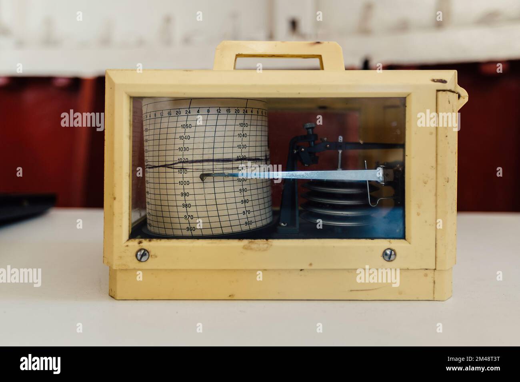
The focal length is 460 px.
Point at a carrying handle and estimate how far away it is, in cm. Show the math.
Pixel: (279, 50)
Endpoints: (215, 51), (342, 53)
Span in the image = sqrt((342 - 215)^2 + (53 - 51)^2) = 127 px
Real span: about 9.7 cm
Distance from the camera = focal length * real span / span in the image = 460 * 9.7 / 127 = 35.1 cm
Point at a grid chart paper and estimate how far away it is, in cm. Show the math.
Pixel: (199, 154)
Endpoints: (199, 98), (210, 235)
Span in the image = sqrt((210 - 199)^2 + (235 - 98)^2) = 137 px
Real span: about 10.0 cm
Distance from the camera = focal length * real span / span in the image = 460 * 10.0 / 137 = 33.6 cm
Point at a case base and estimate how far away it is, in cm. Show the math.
Pixel: (275, 286)
Endpoints: (109, 283), (449, 286)
Span in the image = sqrt((449 - 109)^2 + (286 - 283)^2) = 340 px
Real span: about 24.0 cm
Distance from the camera = focal length * real span / span in the image = 460 * 24.0 / 340 = 32.5 cm
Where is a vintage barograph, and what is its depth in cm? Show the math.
Pixel: (280, 181)
Endpoints: (106, 181), (454, 179)
Span in the image = sqrt((454 - 106)^2 + (181 - 179)^2) = 348 px
Real span: about 24.8 cm
Distance from the camera = focal length * real span / span in the image = 460 * 24.8 / 348 = 32.8 cm
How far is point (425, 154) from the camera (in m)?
0.319
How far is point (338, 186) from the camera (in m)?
0.345
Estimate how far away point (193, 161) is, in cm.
33.4
